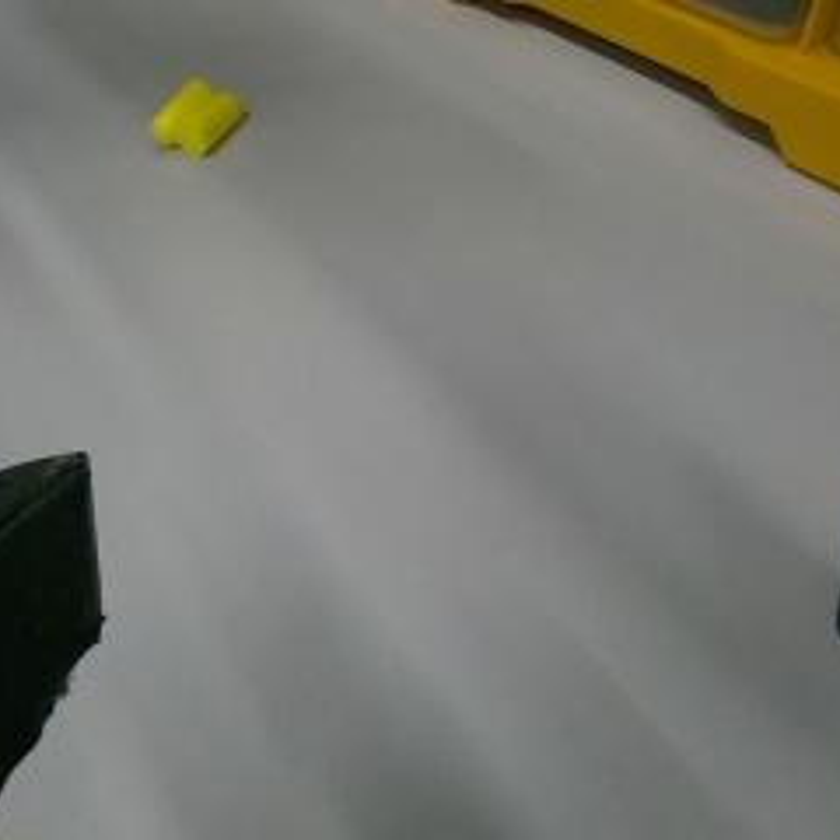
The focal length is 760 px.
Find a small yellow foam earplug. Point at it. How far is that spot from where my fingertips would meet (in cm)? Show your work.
Where the fingertips would meet: pixel (451, 464), depth ~ 11.2 cm
Small yellow foam earplug: pixel (197, 117), depth ~ 24.1 cm
Forward = object depth - fingertip depth = 24.1 - 11.2 = 12.9 cm
Right of the fingertips ~ -7.0 cm
Down from the fingertips ~ -10.3 cm
Total distance = sqrt(forward**2 + right**2 + down**2) = sqrt(12.9**2 + (-7.0)**2 + (-10.3)**2) = 17.9 cm
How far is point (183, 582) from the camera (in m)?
0.154
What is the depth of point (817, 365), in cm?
16.5
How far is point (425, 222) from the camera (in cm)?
21.1
